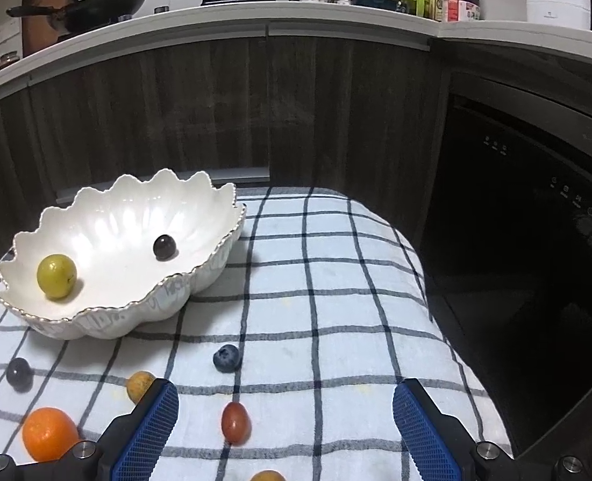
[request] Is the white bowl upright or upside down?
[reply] The white bowl is upright.
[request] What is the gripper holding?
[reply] Nothing
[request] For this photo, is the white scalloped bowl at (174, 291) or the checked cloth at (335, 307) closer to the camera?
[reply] the white scalloped bowl
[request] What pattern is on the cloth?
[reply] It has a grid of dark lines on a white background.
